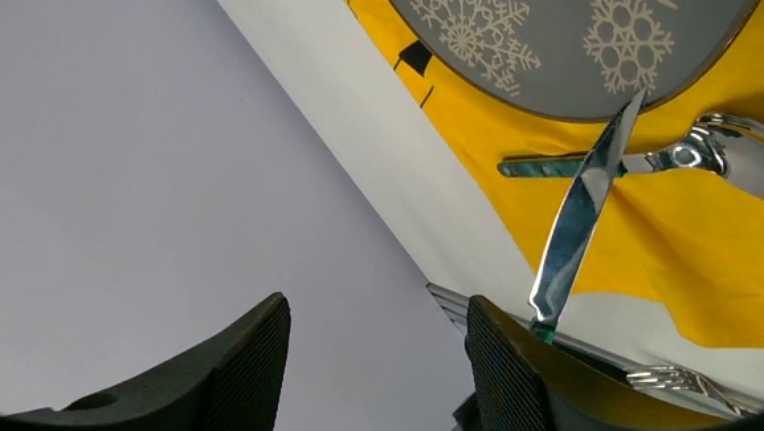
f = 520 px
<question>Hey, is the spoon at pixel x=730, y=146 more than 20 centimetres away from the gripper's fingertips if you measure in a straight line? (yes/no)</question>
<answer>No</answer>
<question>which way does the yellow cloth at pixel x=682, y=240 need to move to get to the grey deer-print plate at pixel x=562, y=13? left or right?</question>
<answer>Left</answer>
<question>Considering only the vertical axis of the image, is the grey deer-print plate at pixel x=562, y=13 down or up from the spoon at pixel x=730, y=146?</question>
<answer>Up</answer>
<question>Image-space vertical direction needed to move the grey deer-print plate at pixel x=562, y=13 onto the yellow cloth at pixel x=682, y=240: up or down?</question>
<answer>Down</answer>
